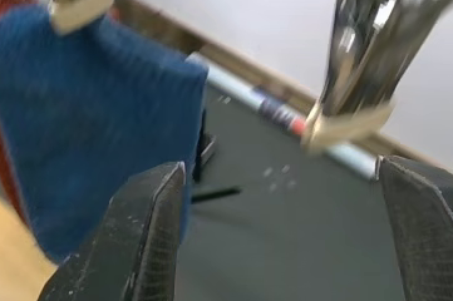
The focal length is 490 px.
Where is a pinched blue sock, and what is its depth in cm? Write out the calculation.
Position in the image: (98, 104)
Edge pixels: (5, 145), (205, 78)
Apparent size = √((205 − 5)² + (145 − 78)²) = 211 px
Physical size ≈ 7.7 cm
Distance = focal length × physical size ÷ apparent size = 490 × 7.7 ÷ 211 = 17.9 cm
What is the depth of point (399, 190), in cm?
9.2
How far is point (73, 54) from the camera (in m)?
0.165
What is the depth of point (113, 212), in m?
0.077
